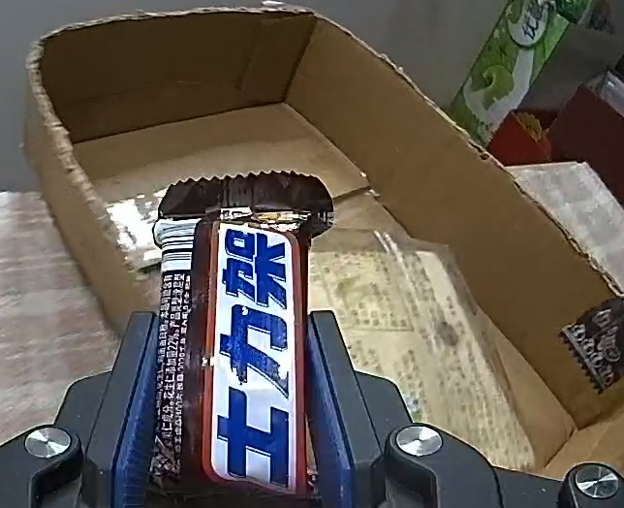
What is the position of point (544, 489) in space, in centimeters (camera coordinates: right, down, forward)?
(3.6, 3.7, 8.2)

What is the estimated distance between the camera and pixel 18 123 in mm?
620

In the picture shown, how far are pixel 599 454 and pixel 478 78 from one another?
773mm

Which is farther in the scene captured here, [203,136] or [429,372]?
[203,136]

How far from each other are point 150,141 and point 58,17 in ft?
1.235

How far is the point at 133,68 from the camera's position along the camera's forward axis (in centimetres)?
24.7

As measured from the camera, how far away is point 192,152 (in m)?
0.278

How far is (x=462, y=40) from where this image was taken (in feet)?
2.710

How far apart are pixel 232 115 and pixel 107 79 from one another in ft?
0.269

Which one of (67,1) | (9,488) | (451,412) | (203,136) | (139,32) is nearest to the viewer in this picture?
(9,488)

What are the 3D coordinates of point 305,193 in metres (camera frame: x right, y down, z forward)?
(-0.001, -0.013, 0.132)

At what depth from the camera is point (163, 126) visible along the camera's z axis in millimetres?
282

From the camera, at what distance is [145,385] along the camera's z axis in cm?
9.7

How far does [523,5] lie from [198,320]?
0.832 meters

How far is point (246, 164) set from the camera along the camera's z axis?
28.6 centimetres

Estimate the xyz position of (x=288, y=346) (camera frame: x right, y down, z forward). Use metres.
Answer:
(-0.004, 0.017, 0.110)

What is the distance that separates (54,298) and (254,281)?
124 millimetres

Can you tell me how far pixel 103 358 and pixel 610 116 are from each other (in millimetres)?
721

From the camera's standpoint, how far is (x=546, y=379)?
0.261 metres

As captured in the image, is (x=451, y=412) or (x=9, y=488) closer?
(x=9, y=488)

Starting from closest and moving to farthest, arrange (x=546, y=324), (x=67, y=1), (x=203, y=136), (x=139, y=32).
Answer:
(x=139, y=32), (x=546, y=324), (x=203, y=136), (x=67, y=1)

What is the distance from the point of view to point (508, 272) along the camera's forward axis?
265mm
